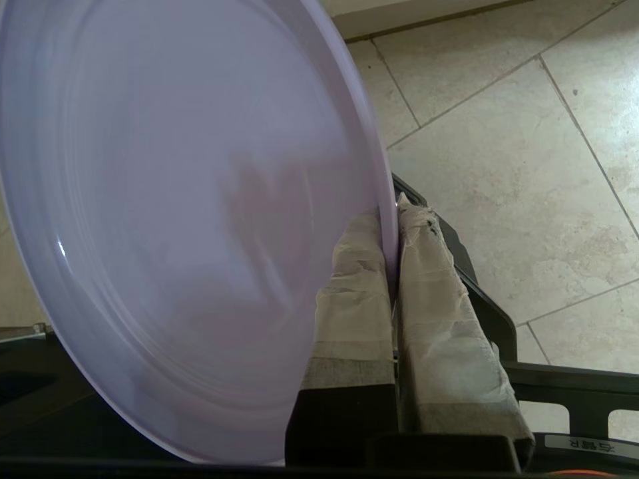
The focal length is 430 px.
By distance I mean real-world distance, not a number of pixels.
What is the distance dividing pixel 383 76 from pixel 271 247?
53.4 centimetres

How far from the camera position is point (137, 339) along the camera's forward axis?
0.20m

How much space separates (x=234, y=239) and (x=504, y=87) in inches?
20.68

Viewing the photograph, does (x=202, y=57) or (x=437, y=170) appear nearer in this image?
(x=202, y=57)

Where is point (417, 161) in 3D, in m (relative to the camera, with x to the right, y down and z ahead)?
(0.149, -0.118, 0.645)

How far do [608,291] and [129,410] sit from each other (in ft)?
1.97

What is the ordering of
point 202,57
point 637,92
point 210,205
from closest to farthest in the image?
1. point 202,57
2. point 210,205
3. point 637,92

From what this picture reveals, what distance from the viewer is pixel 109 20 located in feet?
0.54

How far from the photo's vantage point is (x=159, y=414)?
192 mm

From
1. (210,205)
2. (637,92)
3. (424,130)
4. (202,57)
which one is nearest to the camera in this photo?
(202,57)

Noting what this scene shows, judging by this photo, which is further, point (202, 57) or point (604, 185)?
point (604, 185)

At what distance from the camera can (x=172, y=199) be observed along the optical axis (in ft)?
0.63

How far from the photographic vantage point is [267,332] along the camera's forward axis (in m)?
0.18

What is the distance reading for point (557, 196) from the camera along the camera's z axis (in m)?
0.57

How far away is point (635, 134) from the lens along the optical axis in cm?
51.4

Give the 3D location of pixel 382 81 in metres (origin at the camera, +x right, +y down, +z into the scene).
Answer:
(0.095, -0.236, 0.639)

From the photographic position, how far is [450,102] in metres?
0.61

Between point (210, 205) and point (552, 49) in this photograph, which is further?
point (552, 49)

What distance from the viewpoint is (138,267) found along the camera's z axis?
8.08 inches

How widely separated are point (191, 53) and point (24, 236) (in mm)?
112

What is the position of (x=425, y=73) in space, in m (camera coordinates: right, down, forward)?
(0.153, -0.239, 0.610)

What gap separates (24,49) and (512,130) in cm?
56.3

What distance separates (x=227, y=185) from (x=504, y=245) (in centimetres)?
53.1
